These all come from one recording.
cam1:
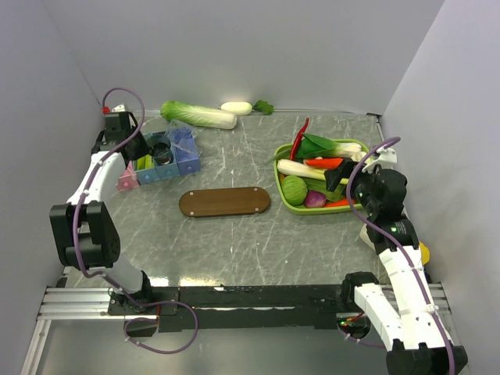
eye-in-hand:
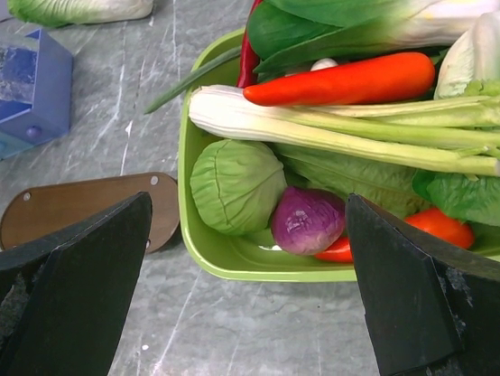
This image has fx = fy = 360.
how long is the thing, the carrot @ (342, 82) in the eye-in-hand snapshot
0.168 m.
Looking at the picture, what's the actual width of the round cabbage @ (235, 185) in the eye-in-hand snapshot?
0.094 m.
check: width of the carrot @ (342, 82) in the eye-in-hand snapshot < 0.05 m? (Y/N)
Y.
